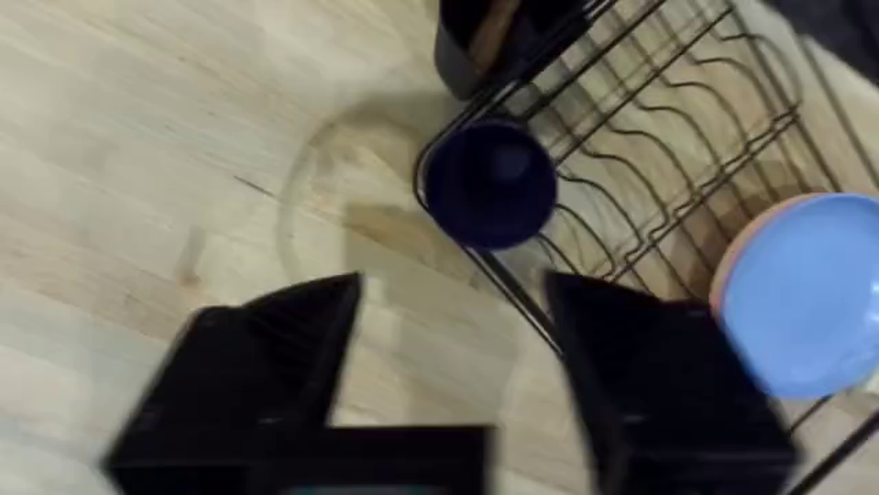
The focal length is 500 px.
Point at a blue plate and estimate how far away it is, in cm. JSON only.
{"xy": [801, 294], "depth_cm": 43.3}
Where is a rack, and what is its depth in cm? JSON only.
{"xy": [661, 110], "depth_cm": 41.7}
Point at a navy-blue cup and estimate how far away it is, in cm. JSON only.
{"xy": [489, 173], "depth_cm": 36.5}
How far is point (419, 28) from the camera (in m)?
0.371
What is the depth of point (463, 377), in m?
0.430
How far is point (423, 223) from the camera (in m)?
0.400
